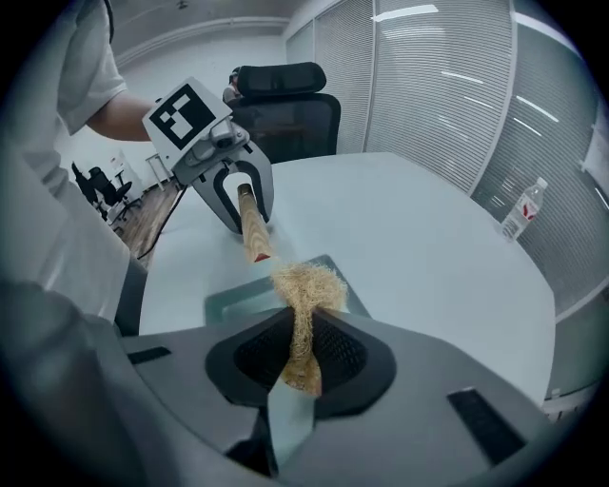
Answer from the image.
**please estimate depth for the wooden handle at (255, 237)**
0.177 m

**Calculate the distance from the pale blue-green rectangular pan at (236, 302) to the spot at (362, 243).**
0.206 m

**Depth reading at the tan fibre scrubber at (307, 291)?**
0.110 m

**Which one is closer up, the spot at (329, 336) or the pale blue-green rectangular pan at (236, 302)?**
the spot at (329, 336)

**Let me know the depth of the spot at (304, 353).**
0.091 m

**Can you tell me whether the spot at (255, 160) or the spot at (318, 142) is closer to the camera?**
the spot at (255, 160)

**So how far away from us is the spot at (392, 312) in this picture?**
0.153 m

